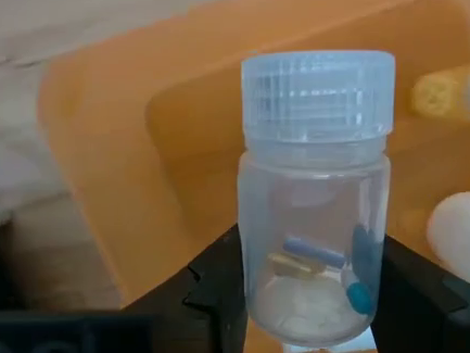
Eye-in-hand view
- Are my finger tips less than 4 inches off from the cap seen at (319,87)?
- yes
